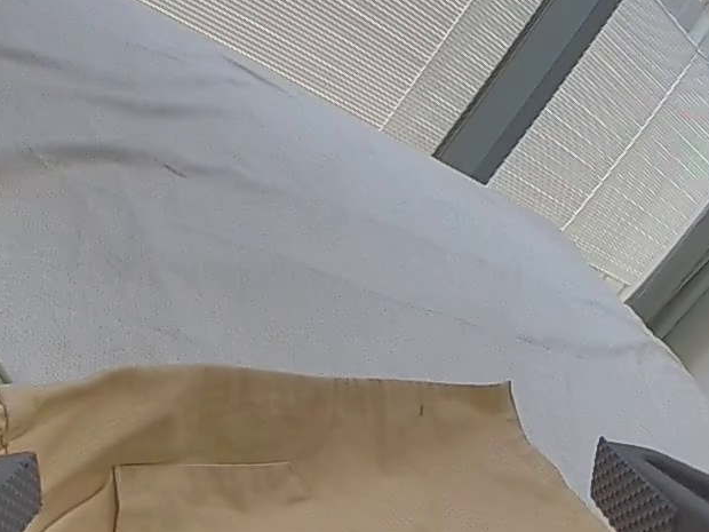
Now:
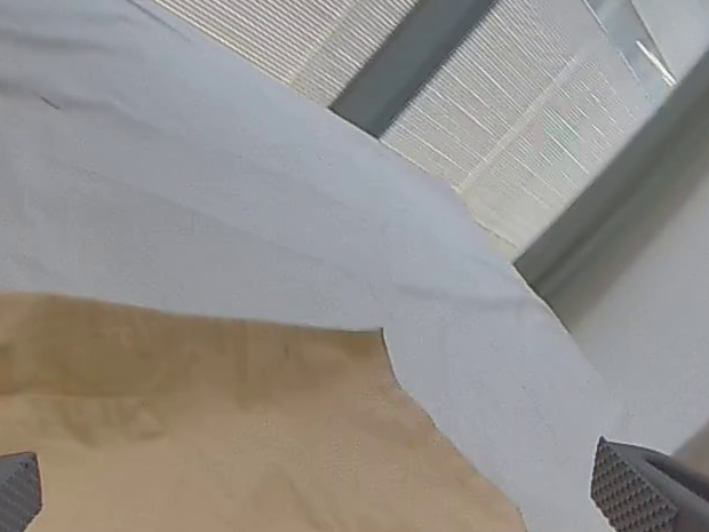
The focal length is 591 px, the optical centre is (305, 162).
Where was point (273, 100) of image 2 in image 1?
[380, 152]
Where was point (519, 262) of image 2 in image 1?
[634, 302]
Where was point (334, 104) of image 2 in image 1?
[438, 152]
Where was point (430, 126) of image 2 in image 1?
[534, 167]
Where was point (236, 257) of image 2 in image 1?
[360, 315]
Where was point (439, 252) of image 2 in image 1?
[554, 295]
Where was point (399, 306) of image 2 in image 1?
[523, 357]
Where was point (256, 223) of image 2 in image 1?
[376, 278]
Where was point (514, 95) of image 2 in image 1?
[616, 128]
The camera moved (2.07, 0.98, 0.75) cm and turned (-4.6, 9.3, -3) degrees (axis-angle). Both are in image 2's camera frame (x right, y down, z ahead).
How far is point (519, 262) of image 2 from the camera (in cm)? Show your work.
In image 1: (634, 302)
Lens distortion: too large to triangulate
Depth by eye ~ 203.3 cm
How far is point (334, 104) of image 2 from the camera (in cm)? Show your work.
In image 1: (438, 152)
Lens distortion: small
With the camera's turn undone = (438, 152) rotated by (4.6, -9.3, 3) degrees = (342, 109)
Shift in x = 342 - 334 = 8 px, too small to triangulate
Depth by eye ~ 161.5 cm
